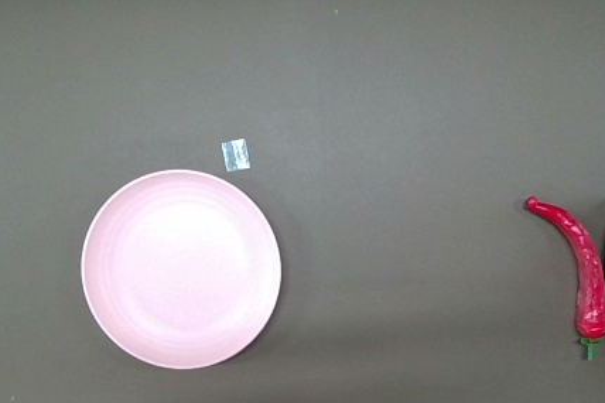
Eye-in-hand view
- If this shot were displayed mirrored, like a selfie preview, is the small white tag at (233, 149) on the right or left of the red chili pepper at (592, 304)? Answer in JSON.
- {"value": "right"}
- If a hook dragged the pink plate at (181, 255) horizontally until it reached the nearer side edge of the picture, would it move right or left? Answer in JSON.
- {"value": "left"}
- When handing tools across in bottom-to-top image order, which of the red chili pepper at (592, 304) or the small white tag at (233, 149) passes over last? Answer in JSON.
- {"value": "the small white tag"}
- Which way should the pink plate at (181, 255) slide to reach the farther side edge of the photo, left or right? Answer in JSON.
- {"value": "right"}
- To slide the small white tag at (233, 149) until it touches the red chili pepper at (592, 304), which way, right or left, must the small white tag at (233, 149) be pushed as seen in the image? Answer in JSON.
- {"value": "right"}
